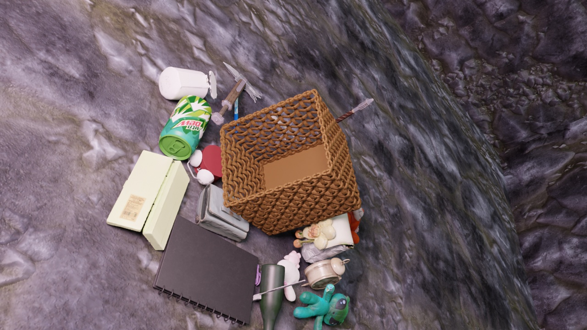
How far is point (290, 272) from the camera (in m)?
1.022
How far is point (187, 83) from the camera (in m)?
0.998
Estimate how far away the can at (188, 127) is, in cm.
96.4
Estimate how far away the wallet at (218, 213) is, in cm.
96.9
